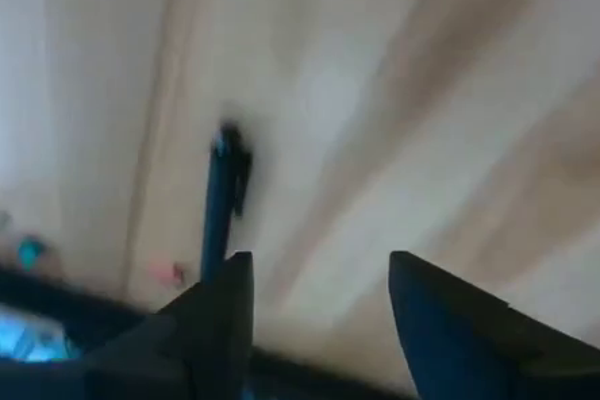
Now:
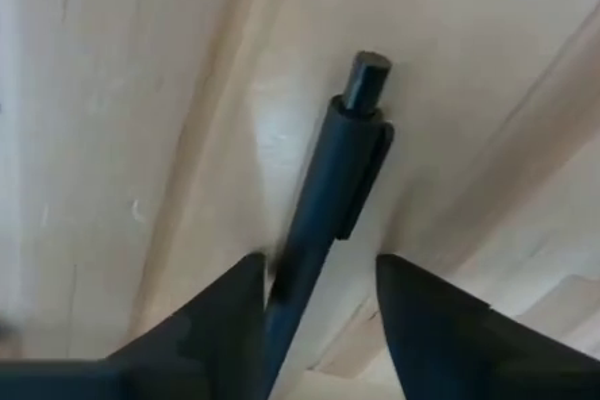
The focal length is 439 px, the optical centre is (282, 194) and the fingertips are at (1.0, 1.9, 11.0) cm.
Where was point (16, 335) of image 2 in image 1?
[57, 252]
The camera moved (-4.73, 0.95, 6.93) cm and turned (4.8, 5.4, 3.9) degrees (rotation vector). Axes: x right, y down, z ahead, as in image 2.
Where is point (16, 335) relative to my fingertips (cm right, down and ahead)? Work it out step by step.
In image 1: (57, 252)
Lens distortion: small, but the parallax is too slight for a reliable depth
Estimated depth ≈ 12.5 cm
Right of the camera ≈ -7.7 cm
Down from the camera ≈ 4.1 cm
Offset = (right, down, depth) - fingertips = (-7.7, 4.1, 12.5) - (1.0, 1.9, 11.0) = (-8.7, 2.2, 1.5) cm
Is that point where the fingertips would close? no
